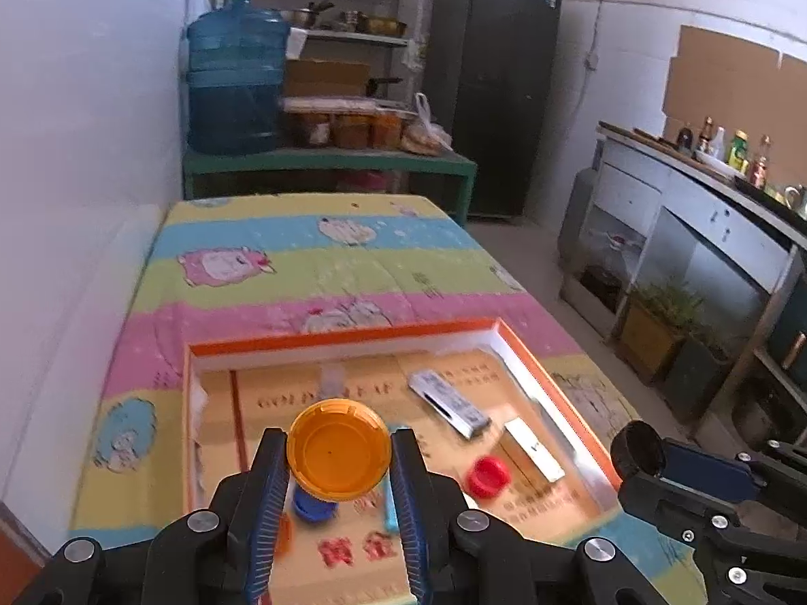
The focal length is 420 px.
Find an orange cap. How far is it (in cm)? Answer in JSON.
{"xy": [340, 444], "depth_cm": 12.2}
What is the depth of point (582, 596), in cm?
5.7
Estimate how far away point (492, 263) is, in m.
0.59
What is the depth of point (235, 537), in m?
0.07
